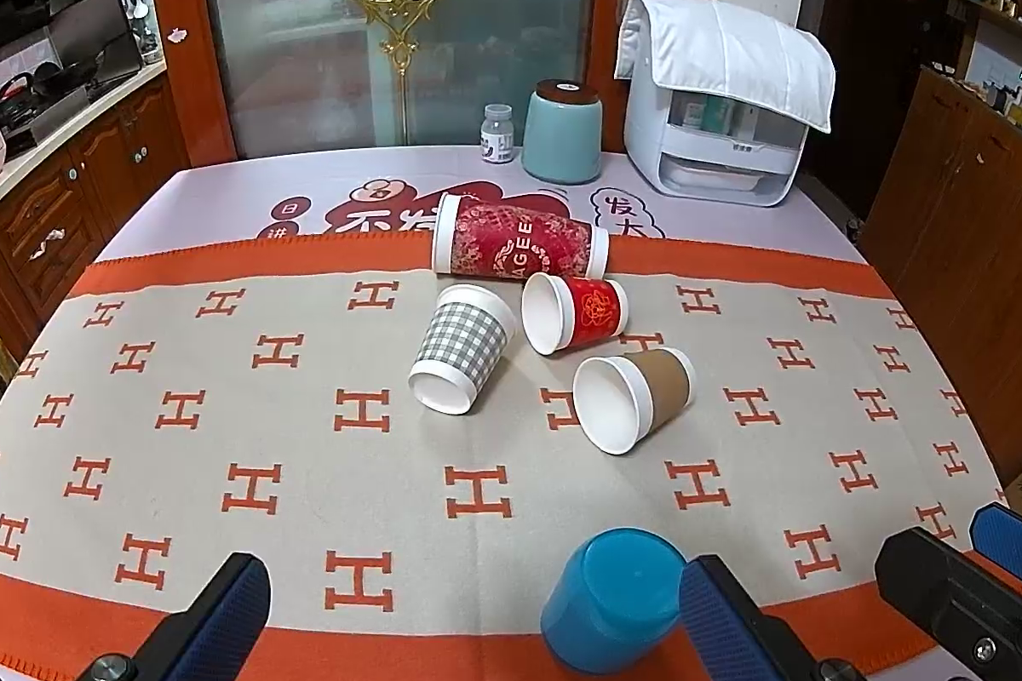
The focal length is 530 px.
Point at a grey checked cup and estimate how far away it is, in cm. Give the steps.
Position in the image: (461, 359)
Edge pixels: (430, 407), (489, 289)
Apparent size = √((489 − 430)² + (407 − 289)²) = 132 px
True size ≈ 10.5 cm
Depth = focal length × true size / apparent size = 530 × 10.5 / 132 = 42.2 cm
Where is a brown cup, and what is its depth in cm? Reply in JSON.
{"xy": [631, 389], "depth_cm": 35.1}
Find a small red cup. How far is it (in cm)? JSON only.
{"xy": [574, 312], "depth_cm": 42.3}
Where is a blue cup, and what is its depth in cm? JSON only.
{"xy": [612, 599], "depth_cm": 23.2}
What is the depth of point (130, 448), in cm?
39.7
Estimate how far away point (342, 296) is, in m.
0.52
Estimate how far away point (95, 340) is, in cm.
48.6
